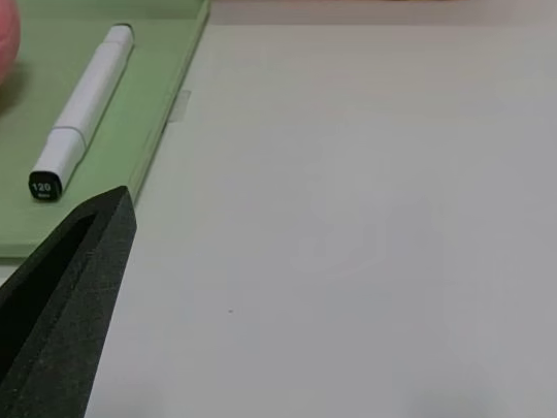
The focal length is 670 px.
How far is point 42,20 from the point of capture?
0.436 metres

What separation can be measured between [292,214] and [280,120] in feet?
0.240

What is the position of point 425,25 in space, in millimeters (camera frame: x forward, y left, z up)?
(418, -93, 115)

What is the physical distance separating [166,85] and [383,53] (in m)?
0.125

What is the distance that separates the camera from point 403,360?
222mm

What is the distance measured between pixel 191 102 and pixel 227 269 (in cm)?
12.6

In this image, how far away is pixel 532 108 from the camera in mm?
337

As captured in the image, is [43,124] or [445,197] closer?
[445,197]

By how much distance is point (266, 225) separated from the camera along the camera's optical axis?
0.913ft

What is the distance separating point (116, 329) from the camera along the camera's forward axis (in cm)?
24.0

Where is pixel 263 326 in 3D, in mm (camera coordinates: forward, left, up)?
(237, 5, -42)

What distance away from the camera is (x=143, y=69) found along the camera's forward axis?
382 millimetres

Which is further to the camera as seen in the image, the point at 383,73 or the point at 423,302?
the point at 383,73

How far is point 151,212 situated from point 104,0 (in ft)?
0.736

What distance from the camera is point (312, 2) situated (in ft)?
1.469

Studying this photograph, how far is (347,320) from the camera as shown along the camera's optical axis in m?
0.237

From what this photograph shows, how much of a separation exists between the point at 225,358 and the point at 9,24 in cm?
20.3

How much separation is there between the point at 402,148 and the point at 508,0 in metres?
0.192

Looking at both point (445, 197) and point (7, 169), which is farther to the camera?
point (7, 169)

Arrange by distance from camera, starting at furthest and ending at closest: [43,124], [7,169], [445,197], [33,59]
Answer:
1. [33,59]
2. [43,124]
3. [7,169]
4. [445,197]

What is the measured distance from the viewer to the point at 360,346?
0.228 meters

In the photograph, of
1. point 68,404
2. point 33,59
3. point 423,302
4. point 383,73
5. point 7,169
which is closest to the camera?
point 68,404

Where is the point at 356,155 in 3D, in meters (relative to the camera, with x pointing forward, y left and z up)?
(0.313, -0.037, 0.025)
